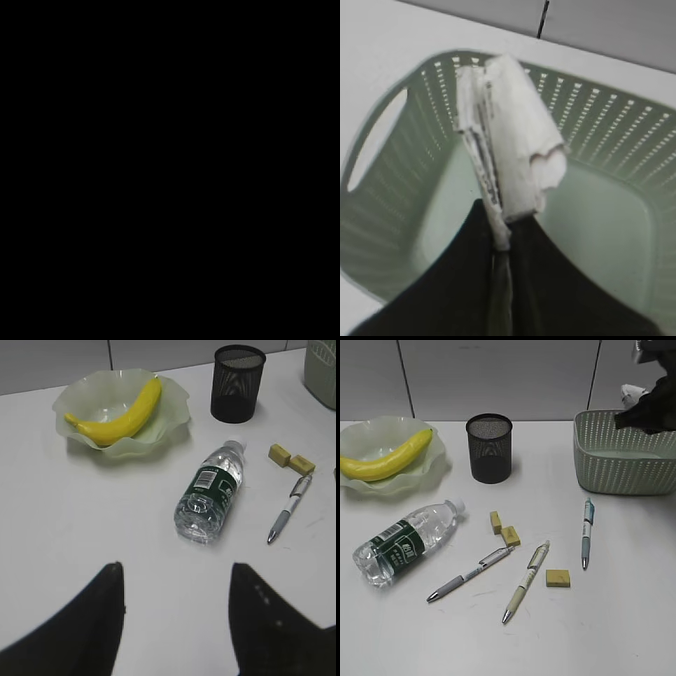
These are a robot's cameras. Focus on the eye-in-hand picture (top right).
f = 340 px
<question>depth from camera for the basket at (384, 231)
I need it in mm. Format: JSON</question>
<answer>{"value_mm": 207}</answer>
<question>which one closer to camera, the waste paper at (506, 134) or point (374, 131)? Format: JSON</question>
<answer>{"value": "waste paper at (506, 134)"}</answer>
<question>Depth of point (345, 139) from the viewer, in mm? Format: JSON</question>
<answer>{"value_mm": 275}</answer>
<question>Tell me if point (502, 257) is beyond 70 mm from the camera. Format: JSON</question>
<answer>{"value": true}</answer>
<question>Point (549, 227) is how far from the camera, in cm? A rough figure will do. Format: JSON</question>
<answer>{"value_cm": 26}</answer>
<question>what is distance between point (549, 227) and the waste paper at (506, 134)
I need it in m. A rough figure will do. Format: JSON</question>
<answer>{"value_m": 0.17}</answer>
